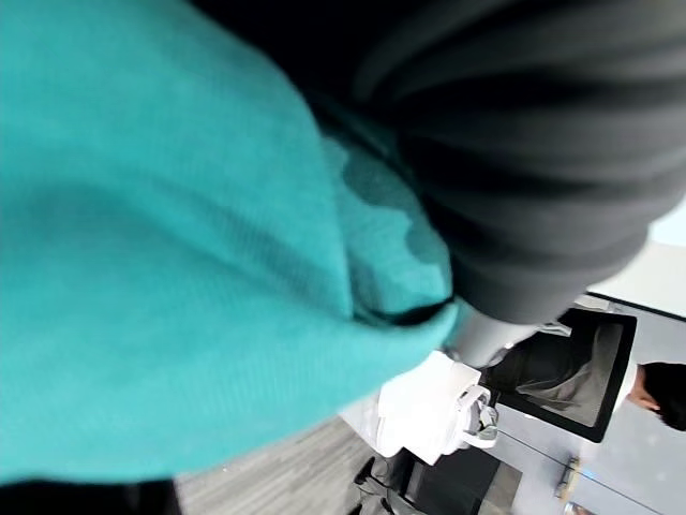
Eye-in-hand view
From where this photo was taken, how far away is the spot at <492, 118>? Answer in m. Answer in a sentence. The range from the camera to the spot at <492, 118> is 0.058 m.
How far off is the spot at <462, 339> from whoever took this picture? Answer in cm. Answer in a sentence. The estimated depth of the spot at <462, 339> from the camera is 12.2 cm.
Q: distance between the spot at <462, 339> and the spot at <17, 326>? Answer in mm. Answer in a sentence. The distance separating the spot at <462, 339> and the spot at <17, 326> is roughly 119 mm.
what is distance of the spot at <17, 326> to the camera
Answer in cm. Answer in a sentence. Along the camera's viewing axis, the spot at <17, 326> is 4.6 cm out.
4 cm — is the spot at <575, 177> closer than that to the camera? no
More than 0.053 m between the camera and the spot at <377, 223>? yes
